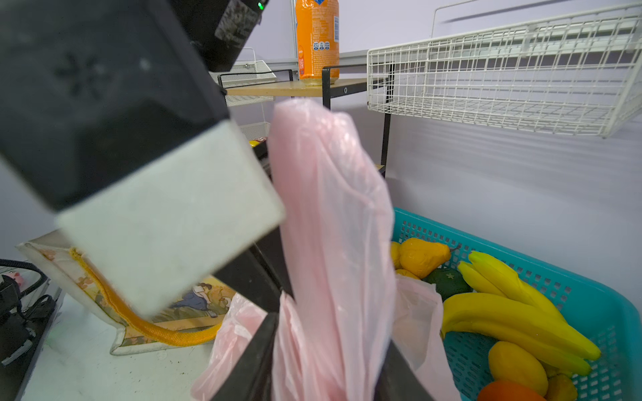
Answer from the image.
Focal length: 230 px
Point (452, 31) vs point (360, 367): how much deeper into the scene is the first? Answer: 31.4 cm.
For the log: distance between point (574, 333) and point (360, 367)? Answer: 35.7 cm.
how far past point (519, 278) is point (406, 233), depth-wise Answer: 12.4 cm.
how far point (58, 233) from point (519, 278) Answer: 65.0 cm.
